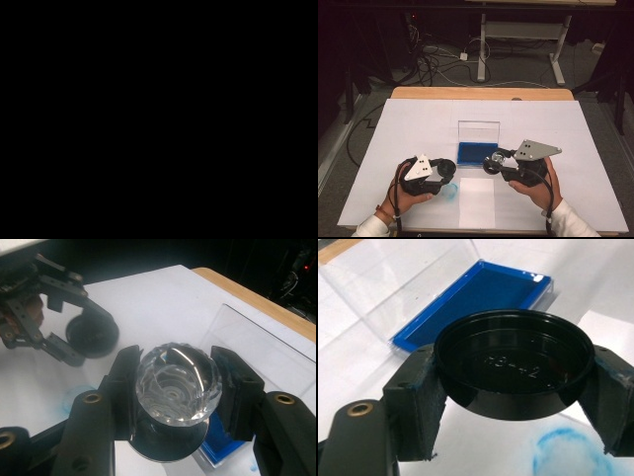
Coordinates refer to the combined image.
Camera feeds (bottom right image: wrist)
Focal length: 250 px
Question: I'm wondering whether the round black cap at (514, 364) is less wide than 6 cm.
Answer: Yes

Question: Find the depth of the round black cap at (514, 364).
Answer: It's roughly 3.7 in from the lens.

